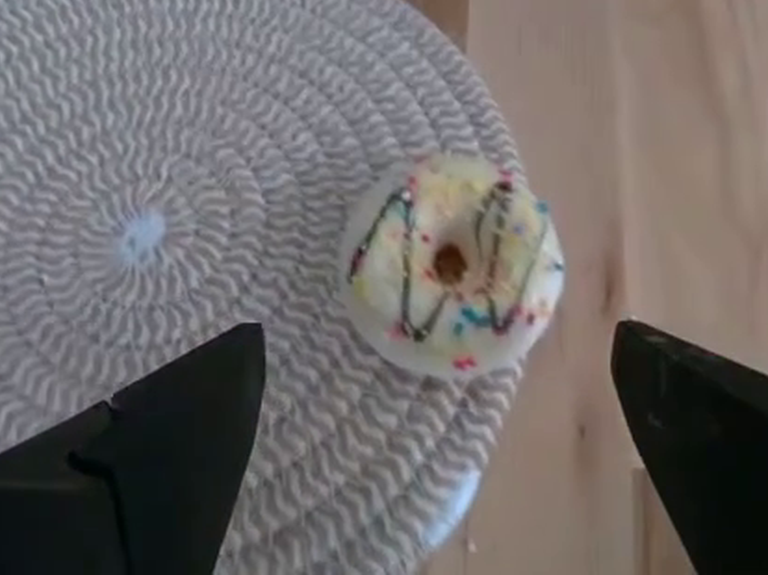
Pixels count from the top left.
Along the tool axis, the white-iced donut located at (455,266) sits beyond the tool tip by 0.8 in.
